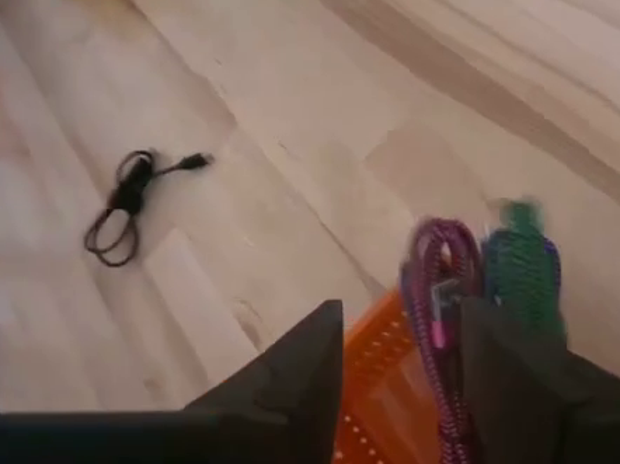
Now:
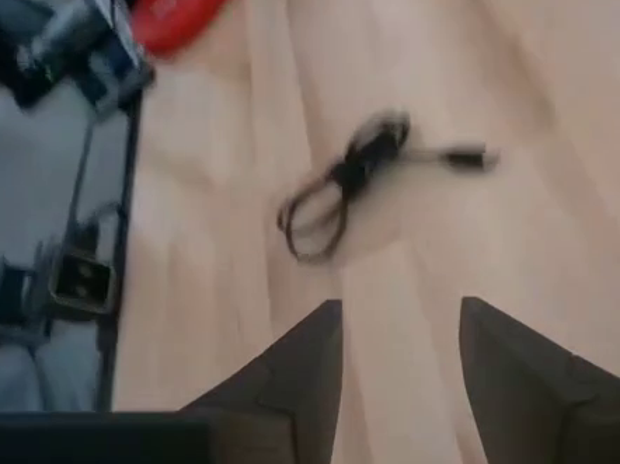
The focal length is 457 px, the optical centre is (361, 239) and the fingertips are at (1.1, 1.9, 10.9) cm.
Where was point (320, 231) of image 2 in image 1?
[121, 242]
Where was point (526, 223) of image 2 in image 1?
[239, 189]
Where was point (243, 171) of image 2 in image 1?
[50, 228]
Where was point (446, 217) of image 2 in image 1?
[196, 202]
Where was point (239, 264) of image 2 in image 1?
[72, 292]
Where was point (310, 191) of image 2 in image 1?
[103, 218]
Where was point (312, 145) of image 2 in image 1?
[98, 189]
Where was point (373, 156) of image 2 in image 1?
[139, 181]
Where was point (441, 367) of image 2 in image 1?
[222, 291]
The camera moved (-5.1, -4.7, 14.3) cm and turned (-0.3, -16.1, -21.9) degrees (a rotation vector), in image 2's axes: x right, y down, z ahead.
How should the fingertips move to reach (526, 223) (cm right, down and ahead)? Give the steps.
Same point in image 1: (239, 189)
Lens distortion: small
Corrected for the turn = (239, 189) rotated by (0.3, 16.1, 21.9) degrees = (394, 171)
Shift in x = 394 − 526 = -132 px
Pixels from centre = 394 − 361 = 33 px
Depth = (focal length × move right − pixels from centre × move ahead) ÷ shift = (457 × (-5.1) − 33 × 14.3) ÷ (-132) = (-2330.7 − 471.9) ÷ (-132) = -2802.6 ÷ (-132) = 21.2 cm
Right of the camera = (x − centre x) × depth ÷ focal length = (526 − 361) × 21.2 ÷ 457 = 7.7 cm
Down from the camera = (y − centre y) × depth ÷ focal length = (223 − 239) × 21.2 ÷ 457 = -0.7 cm
Offset = (right, down, depth) − fingertips = (7.7, -0.7, 21.2) − (1.1, 1.9, 10.9) = (6.6, -2.6, 10.3) cm
Would closing now pinch that exact spot? no
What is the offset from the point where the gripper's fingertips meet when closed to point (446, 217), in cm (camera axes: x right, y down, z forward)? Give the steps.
Same point in image 1: (196, 202)
Lens distortion: small
Corrected for the turn = (196, 202) rotated by (0.3, 16.1, 21.9) degrees = (352, 169)
Shift in x = 352 − 446 = -94 px
Pixels from centre = 352 − 361 = -9 px
Depth = (focal length × move right − pixels from centre × move ahead) ÷ shift = (457 × (-5.1) − (-9) × 14.3) ÷ (-94) = (-2330.7 − (-128.7)) ÷ (-94) = -2202 ÷ (-94) = 23.4 cm
Right of the camera = (x − centre x) × depth ÷ focal length = (446 − 361) × 23.4 ÷ 457 = 4.4 cm
Down from the camera = (y − centre y) × depth ÷ focal length = (217 − 239) × 23.4 ÷ 457 = -1.1 cm
Offset = (right, down, depth) − fingertips = (4.4, -1.1, 23.4) − (1.1, 1.9, 10.9) = (3.3, -3.0, 12.5) cm
Would closing now pinch that exact spot? no
